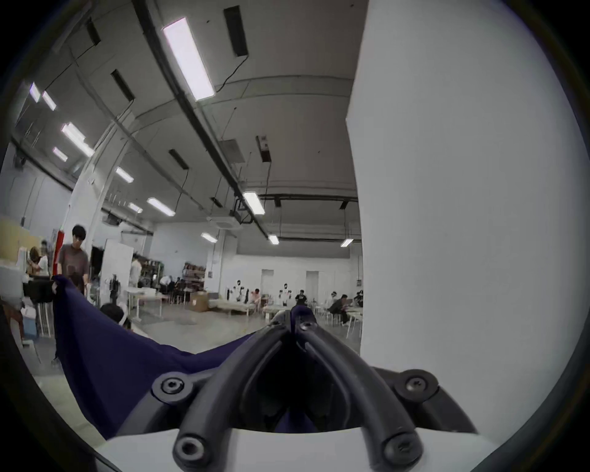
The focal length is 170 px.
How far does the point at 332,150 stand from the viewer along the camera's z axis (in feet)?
16.09

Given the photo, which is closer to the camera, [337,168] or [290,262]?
[337,168]

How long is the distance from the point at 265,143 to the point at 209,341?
18.268ft

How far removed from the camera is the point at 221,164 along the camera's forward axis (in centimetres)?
317.0

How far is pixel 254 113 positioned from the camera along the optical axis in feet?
12.06

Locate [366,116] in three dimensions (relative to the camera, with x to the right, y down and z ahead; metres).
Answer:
(0.519, -0.872, 1.012)

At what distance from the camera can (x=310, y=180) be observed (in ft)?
21.08

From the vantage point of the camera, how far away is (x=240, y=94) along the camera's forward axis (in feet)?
8.74

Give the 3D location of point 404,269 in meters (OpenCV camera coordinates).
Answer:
(0.457, 0.139, 0.631)

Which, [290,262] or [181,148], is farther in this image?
[290,262]

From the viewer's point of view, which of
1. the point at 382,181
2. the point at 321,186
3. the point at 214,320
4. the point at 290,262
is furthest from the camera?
the point at 290,262

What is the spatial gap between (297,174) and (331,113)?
279.4 centimetres

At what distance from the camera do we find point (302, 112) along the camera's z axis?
3663 millimetres

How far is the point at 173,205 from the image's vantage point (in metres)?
8.15

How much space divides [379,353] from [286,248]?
8.33 metres

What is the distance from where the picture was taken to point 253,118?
3835mm

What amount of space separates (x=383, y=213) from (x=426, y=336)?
2.126 feet

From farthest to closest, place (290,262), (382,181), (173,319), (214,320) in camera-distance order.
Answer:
(290,262)
(214,320)
(173,319)
(382,181)

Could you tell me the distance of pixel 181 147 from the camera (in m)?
4.55

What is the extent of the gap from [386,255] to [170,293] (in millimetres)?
9217

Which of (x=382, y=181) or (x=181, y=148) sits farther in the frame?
(x=181, y=148)

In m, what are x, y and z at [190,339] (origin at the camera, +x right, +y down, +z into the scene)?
(-2.415, 2.380, 3.104)

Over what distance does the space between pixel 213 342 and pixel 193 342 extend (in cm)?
48.8
